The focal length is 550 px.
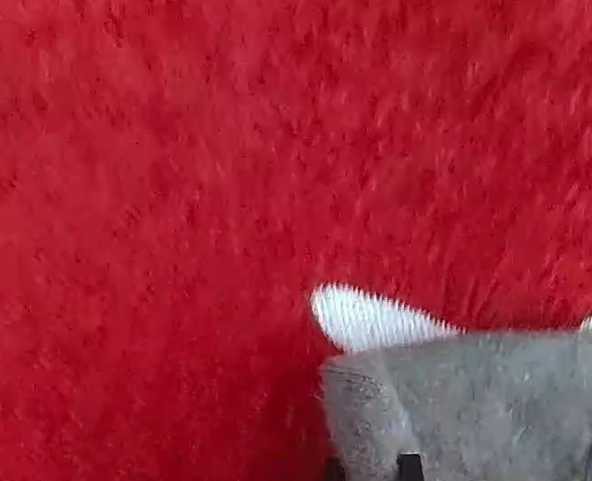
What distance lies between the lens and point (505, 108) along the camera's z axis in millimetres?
116

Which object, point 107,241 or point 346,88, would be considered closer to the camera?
point 346,88

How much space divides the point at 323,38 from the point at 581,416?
0.420ft

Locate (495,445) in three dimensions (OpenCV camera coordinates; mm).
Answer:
(56, 57, 143)

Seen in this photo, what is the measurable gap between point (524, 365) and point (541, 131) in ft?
0.234

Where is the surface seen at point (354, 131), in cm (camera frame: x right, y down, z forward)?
(1.3, -2.6, 13.2)

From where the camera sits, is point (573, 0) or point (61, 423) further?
point (61, 423)

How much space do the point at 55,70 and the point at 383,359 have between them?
12.3 cm

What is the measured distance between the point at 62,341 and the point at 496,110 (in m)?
0.139

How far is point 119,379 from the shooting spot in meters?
0.157

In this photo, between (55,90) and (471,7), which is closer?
(471,7)

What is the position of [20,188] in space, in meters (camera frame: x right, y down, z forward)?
(-0.089, -0.019, 0.164)

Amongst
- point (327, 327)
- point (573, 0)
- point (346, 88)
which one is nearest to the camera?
point (573, 0)

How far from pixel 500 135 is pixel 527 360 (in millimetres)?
70

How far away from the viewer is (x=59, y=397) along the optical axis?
0.505 ft

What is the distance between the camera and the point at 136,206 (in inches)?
6.31

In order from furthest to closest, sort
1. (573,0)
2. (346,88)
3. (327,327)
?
(327,327)
(346,88)
(573,0)

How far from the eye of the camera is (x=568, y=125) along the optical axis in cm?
11.4

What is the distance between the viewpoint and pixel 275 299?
0.163 m

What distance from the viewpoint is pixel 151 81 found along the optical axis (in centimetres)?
13.5

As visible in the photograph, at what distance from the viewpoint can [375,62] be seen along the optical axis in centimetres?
11.8

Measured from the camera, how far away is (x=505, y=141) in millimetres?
122
